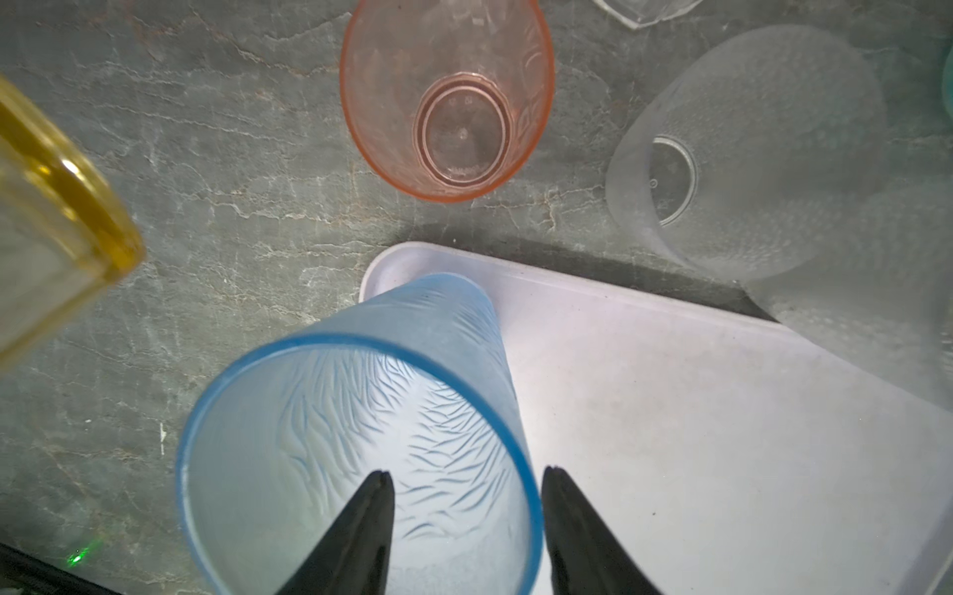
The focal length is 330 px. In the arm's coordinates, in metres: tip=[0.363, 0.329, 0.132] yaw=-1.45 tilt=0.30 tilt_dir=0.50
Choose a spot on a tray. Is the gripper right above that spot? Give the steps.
Tray: pixel (762, 472)
Where the gripper would land: (483, 342)
Error right in the image ~ 0.177 m
Error up in the image ~ -0.076 m
Image right, in the arm's axes = (cos(yaw), sin(yaw)) = (cos(-1.45), sin(-1.45)) = (0.121, -0.993)
Image up, in the arm's axes = (-sin(yaw), cos(yaw)) = (0.993, 0.121)
Move = error right * image right + error up * image up = 0.177 * (0.121, -0.993) + (-0.076) * (0.993, 0.121) = (-0.054, -0.185) m
Goal = tip + move = (0.363, 0.329) + (-0.054, -0.185) = (0.309, 0.144) m
Length of the move = sqrt((-0.054)**2 + (-0.185)**2) = 0.193 m
Lined up (within 0.02 m)? 0.193 >= 0.02, so no
